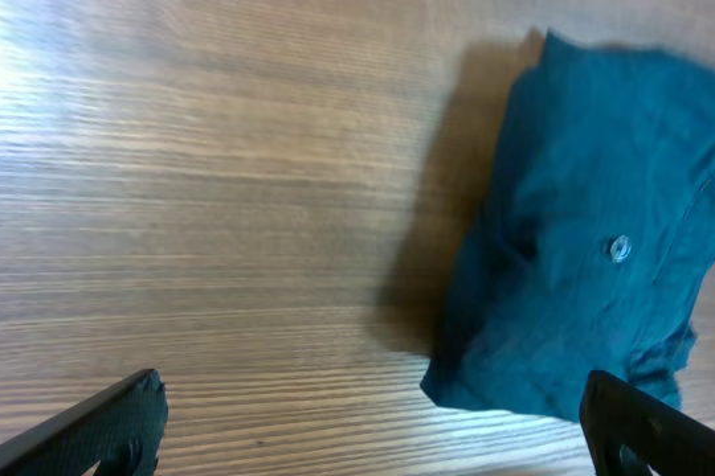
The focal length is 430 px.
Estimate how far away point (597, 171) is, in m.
0.242
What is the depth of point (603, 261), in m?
0.254
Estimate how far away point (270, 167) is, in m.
0.234
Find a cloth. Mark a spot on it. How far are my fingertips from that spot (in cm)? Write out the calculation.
Where the fingertips would meet: pixel (372, 390), depth ~ 9.5 cm
Cloth: pixel (645, 143), depth ~ 24.8 cm
Ahead = object depth - fingertip depth = 24.8 - 9.5 = 15.3 cm
Right of the fingertips ~ 15.7 cm
Down from the fingertips ~ -8.9 cm
Straight-line distance = sqrt(ahead**2 + right**2 + down**2) = sqrt(15.3**2 + 15.7**2 + (-8.9)**2) = 23.7 cm
